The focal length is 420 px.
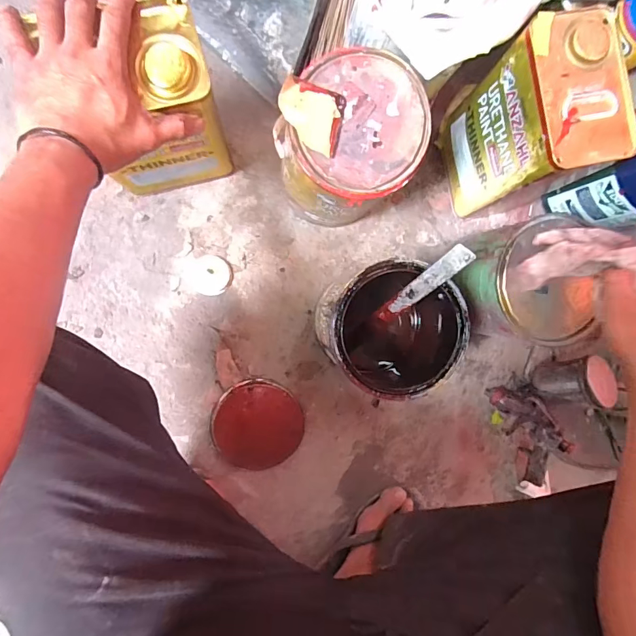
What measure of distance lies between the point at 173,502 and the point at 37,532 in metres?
0.096

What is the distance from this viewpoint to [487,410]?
71.2 centimetres

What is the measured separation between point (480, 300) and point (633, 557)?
1.014 ft

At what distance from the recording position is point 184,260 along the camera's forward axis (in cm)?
63.5

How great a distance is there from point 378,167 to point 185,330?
374 millimetres

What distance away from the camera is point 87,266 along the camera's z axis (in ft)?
1.997

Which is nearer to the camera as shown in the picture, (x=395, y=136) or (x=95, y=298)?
(x=395, y=136)

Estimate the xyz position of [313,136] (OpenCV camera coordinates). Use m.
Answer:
(-0.005, -0.196, 0.450)

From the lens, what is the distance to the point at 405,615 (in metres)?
0.364

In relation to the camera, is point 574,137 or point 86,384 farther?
point 574,137

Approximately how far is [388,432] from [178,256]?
43.6 cm

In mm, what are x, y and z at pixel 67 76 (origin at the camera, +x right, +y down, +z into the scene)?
(-206, -199, 343)

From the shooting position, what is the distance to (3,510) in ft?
0.932

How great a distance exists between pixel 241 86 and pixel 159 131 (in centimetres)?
27.9

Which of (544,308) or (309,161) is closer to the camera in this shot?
(309,161)

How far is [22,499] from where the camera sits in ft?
0.943

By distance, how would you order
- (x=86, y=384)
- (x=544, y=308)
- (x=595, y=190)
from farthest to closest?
(x=595, y=190), (x=544, y=308), (x=86, y=384)

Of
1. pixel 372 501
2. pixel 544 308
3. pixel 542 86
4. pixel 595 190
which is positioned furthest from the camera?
pixel 372 501

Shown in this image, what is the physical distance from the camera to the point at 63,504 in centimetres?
29.9

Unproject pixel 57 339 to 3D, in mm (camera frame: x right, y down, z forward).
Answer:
(-206, 17, 330)

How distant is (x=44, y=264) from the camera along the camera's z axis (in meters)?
0.263

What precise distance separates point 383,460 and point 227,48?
2.209 ft

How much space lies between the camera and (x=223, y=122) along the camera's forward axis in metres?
0.626
